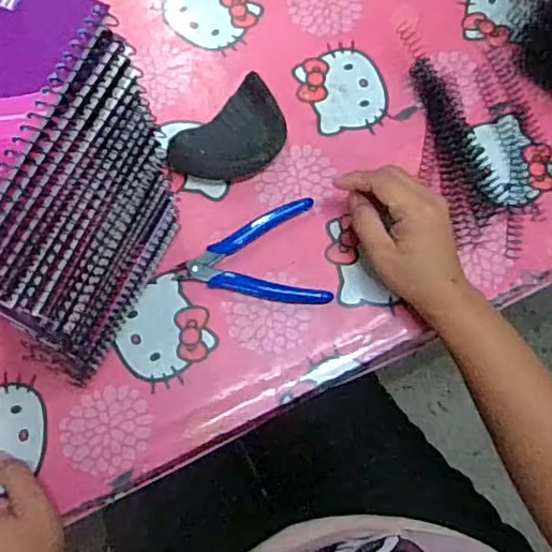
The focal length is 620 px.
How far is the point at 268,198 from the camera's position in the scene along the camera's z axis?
0.518 m

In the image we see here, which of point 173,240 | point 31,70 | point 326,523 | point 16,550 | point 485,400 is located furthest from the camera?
point 326,523

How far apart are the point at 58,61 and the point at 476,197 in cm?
36.0

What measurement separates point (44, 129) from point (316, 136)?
0.305 m

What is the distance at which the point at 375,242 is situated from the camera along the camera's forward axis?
0.455 meters

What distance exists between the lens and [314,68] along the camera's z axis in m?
0.551

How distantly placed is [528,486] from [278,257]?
0.244 metres

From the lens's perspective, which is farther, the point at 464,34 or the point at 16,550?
the point at 464,34

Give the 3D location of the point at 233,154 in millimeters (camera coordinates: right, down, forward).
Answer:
(-36, -101, 518)

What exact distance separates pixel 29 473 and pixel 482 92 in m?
0.475

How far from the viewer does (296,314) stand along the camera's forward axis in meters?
0.496

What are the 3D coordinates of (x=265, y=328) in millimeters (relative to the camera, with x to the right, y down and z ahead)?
(-9, 41, 490)

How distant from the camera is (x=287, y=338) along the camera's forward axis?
0.489m

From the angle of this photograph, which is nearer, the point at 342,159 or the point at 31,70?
the point at 31,70

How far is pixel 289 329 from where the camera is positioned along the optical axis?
0.491m

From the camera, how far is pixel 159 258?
0.496m

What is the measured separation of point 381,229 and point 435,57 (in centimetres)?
20.1

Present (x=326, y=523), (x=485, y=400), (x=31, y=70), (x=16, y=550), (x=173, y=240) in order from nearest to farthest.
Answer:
(x=31, y=70), (x=16, y=550), (x=485, y=400), (x=173, y=240), (x=326, y=523)

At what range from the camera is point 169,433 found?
470mm

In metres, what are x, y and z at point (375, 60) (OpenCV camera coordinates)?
(0.088, -0.191, 0.552)

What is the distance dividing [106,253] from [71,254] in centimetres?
5.7

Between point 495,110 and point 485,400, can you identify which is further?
point 495,110

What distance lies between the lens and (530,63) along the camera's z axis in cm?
55.1
